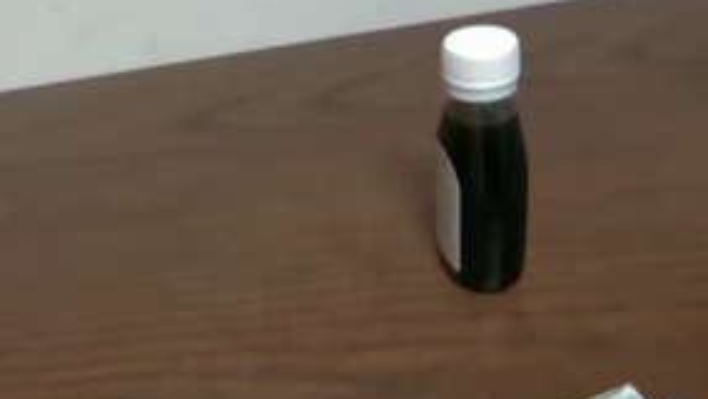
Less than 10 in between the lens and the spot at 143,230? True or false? False
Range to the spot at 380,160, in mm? 469
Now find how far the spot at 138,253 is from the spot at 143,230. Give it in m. 0.02
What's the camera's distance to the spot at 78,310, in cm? 38
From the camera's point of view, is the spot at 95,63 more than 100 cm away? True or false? False
